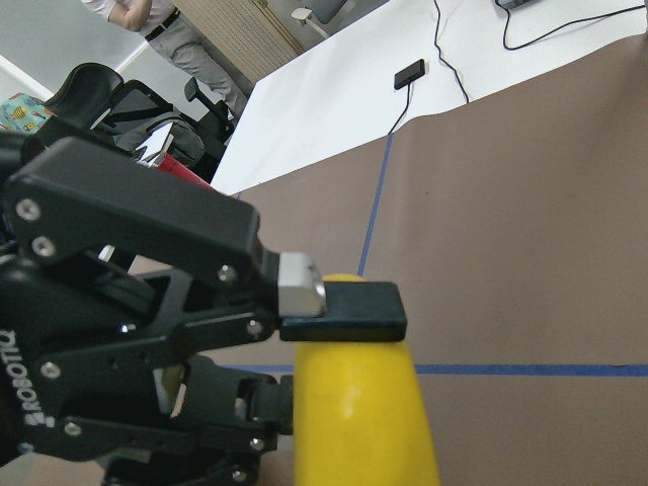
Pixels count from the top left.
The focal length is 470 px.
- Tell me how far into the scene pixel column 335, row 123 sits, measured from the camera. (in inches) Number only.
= 45.0
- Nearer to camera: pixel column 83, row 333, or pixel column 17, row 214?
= pixel column 17, row 214
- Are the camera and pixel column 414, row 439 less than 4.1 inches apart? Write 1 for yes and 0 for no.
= 0
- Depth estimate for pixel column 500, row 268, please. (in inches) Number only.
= 19.8
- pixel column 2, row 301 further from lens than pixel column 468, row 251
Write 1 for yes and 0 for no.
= 0
